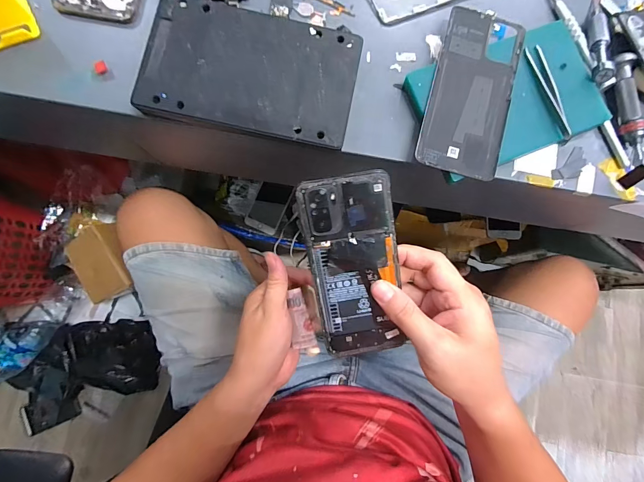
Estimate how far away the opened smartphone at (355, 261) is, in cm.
28.4
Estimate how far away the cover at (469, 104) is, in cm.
30.7
